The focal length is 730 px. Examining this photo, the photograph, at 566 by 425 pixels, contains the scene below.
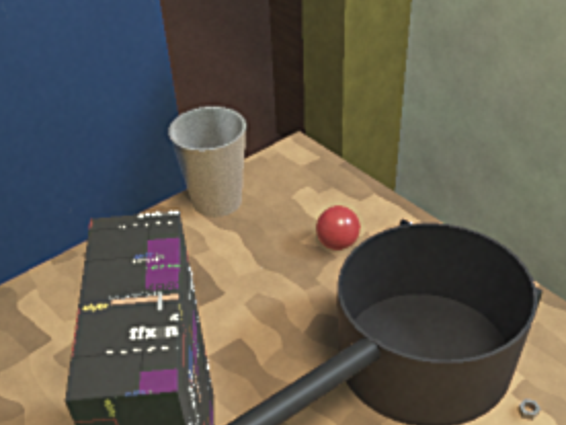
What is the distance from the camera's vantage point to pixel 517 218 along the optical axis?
105.1 cm

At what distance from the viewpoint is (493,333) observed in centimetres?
71.0

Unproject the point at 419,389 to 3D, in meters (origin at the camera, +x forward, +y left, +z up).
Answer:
(0.599, -0.114, -0.147)

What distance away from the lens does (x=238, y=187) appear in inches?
33.96

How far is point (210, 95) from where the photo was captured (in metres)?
2.899

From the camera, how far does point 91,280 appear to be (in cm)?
47.8

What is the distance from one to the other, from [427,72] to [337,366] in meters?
0.620

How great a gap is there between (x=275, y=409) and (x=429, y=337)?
24.1 cm

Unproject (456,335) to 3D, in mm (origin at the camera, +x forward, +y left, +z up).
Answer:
(710, -169, -121)

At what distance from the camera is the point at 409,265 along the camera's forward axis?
731 millimetres

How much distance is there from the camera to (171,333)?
0.439 meters

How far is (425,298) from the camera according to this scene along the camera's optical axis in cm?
75.0
